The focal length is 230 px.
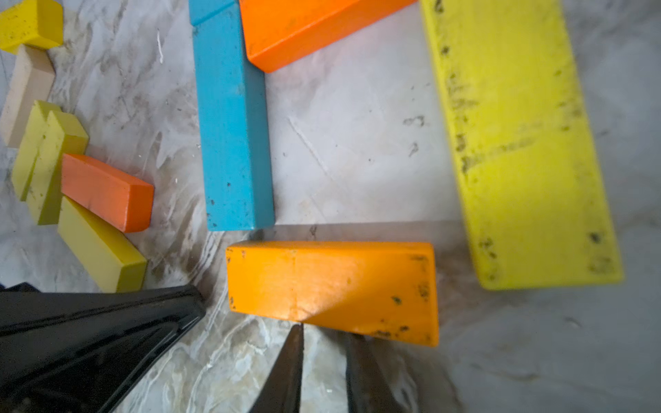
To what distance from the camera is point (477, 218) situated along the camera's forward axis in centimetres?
6.5

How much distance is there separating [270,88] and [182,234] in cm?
9.5

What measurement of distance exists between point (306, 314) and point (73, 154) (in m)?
0.221

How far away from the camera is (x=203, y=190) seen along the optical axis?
0.426ft

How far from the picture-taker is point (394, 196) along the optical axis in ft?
0.286

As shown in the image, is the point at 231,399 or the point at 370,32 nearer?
the point at 370,32

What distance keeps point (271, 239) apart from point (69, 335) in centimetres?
8.6

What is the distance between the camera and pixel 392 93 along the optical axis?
0.086 metres

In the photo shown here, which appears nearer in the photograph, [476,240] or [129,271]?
[476,240]

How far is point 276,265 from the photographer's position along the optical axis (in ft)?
0.302

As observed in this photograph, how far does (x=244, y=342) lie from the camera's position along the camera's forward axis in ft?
0.399

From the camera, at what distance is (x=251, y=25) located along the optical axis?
0.094m

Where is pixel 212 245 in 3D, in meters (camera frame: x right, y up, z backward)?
(-0.063, -0.021, -0.129)

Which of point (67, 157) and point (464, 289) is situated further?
point (67, 157)

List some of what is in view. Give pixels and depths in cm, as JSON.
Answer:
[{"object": "spare blocks", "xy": [71, 186], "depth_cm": 16.6}, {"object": "marble-patterned counter", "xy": [357, 160], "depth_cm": 9.3}, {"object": "yellow block", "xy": [518, 142], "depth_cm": 6.0}, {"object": "amber block", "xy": [333, 289], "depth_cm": 8.3}]

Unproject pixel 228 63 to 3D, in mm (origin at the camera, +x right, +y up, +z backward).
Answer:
(-42, 56, -99)

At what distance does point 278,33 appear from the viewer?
0.292ft

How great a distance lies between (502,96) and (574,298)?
2.31 inches
